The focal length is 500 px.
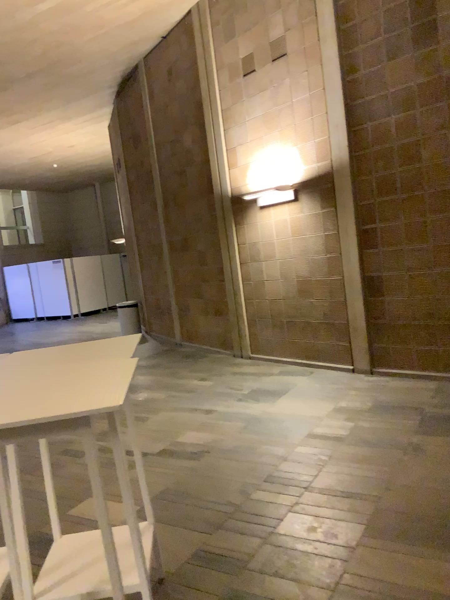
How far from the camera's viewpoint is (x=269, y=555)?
2.45 meters

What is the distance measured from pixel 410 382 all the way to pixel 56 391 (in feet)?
13.9

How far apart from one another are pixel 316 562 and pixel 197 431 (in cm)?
204

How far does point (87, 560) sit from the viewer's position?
2.07 meters

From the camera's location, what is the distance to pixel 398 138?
4.85 meters

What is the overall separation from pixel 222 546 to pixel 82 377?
154 cm

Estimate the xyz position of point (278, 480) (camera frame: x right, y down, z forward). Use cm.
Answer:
(35, 121, 321)

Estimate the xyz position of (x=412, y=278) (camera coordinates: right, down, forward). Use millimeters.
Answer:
(1863, -143, 4914)

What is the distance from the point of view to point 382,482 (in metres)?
3.02

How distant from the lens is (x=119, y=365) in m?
1.64

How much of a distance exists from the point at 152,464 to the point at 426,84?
4084 mm

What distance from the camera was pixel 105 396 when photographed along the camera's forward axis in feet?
4.31

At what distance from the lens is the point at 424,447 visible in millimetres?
3432

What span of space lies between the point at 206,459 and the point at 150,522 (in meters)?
1.50

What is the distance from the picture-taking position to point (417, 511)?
268 cm

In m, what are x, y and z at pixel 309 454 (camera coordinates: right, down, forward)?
(0.61, 1.14, 3.53)

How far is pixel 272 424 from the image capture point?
13.9ft

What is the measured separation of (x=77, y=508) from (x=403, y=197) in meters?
3.96
